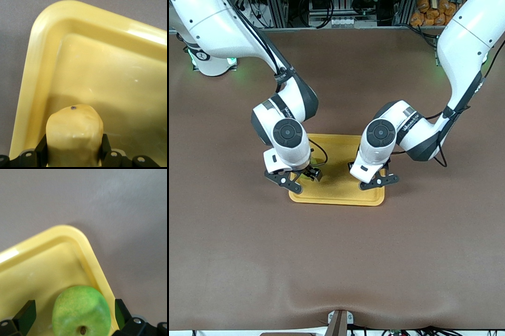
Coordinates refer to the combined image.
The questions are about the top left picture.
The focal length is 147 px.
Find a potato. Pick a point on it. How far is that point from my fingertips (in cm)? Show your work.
Where the fingertips would meet: pixel (75, 147), depth ~ 16.4 cm
Potato: pixel (74, 140), depth ~ 12.4 cm
Forward = object depth - fingertip depth = 12.4 - 16.4 = -4.0 cm
Right of the fingertips ~ 0.1 cm
Down from the fingertips ~ -2.2 cm
Straight-line distance = sqrt(forward**2 + right**2 + down**2) = sqrt((-4.0)**2 + 0.1**2 + (-2.2)**2) = 4.6 cm
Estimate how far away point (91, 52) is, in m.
0.169
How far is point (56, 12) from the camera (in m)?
0.140
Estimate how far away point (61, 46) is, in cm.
16.8
